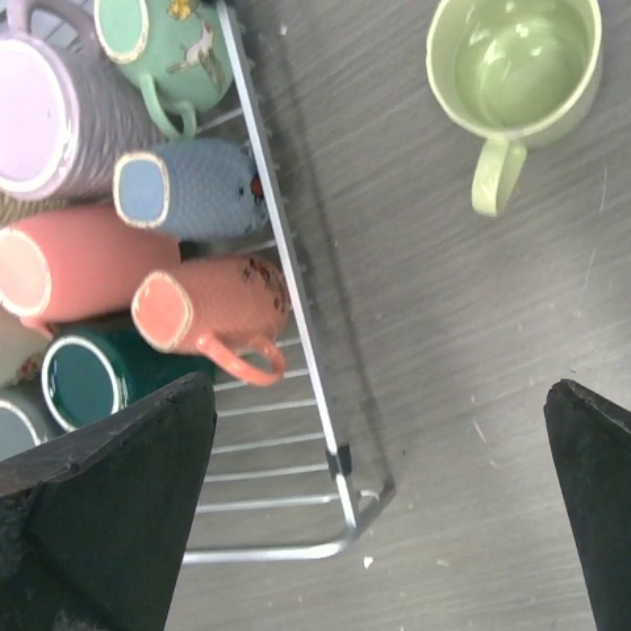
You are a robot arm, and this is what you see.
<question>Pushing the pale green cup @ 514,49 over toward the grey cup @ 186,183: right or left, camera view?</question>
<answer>Left.</answer>
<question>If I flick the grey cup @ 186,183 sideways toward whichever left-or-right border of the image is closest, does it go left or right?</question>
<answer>Left.</answer>
